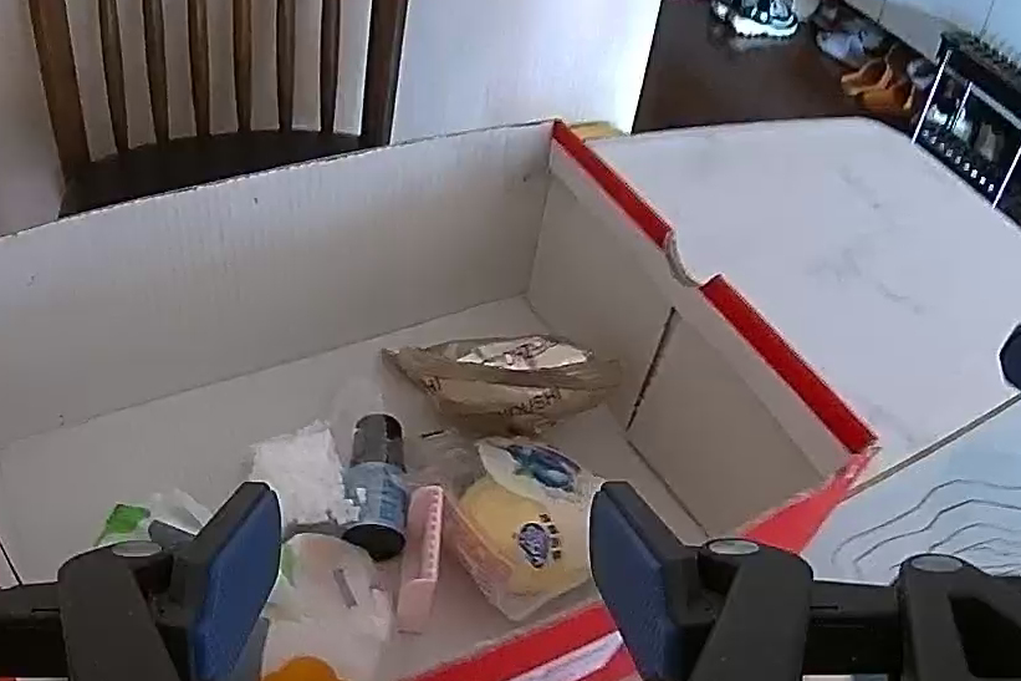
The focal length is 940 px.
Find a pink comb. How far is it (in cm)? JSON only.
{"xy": [420, 560], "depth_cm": 33.2}
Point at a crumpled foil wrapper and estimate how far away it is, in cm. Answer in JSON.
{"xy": [504, 374], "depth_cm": 36.5}
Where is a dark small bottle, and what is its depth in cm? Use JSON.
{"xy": [377, 461], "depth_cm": 37.4}
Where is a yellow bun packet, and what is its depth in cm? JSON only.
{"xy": [532, 532], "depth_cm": 32.4}
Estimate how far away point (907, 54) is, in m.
2.33
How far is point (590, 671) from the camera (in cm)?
29.4
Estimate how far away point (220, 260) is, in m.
0.38
